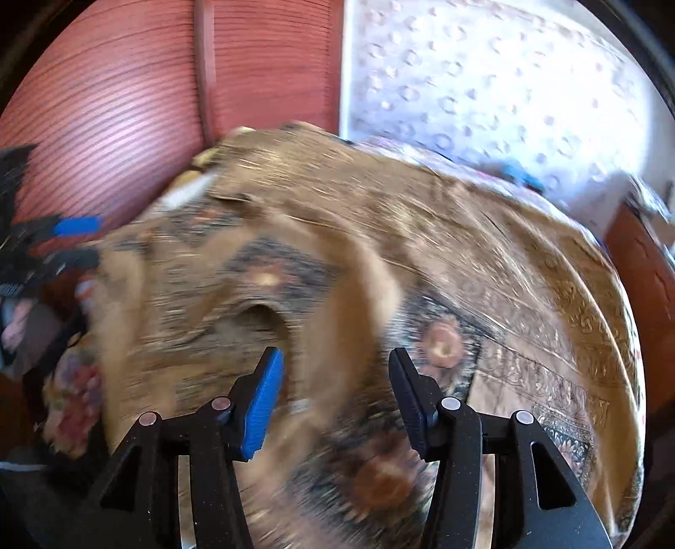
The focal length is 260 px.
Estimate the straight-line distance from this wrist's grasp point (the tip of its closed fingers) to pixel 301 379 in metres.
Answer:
0.029

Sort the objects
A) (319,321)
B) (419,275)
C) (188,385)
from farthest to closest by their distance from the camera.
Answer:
(419,275), (319,321), (188,385)

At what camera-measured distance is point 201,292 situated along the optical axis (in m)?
0.189

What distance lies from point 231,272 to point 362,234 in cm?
12.5

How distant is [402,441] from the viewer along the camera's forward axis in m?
0.116

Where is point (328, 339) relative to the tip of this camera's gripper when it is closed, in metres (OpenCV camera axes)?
(-0.007, -0.003, 0.038)

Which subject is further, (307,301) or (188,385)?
(307,301)

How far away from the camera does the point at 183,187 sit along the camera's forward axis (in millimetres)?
318

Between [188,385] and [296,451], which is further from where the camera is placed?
[188,385]

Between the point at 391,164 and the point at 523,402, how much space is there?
37.6cm

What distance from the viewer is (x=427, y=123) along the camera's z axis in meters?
1.616

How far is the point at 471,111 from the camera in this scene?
1.364 m

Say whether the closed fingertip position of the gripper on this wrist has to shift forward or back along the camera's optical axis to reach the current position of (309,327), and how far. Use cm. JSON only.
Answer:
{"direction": "forward", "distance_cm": 4.3}

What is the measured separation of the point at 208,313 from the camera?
0.555 feet

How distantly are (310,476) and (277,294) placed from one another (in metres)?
0.127

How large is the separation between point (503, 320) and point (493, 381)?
6.1cm

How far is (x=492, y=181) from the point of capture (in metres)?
1.031

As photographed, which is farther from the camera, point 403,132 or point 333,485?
point 403,132

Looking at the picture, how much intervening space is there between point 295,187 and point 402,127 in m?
1.931

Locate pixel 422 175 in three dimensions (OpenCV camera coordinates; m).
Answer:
(0.132, -0.174, 0.362)

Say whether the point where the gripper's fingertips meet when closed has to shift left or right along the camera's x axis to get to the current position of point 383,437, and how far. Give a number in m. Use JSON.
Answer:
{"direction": "right", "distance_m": 0.023}

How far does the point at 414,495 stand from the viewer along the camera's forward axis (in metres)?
0.095

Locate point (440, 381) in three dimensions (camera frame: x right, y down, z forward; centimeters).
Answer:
(6.5, 5.9, 14.6)

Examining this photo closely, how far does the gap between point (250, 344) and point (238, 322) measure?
1.8 cm

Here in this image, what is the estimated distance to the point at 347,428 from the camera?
12.3 cm

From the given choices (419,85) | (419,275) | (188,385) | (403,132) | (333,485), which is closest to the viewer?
(333,485)

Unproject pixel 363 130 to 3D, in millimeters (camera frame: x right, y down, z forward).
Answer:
(225, -1354, 1951)
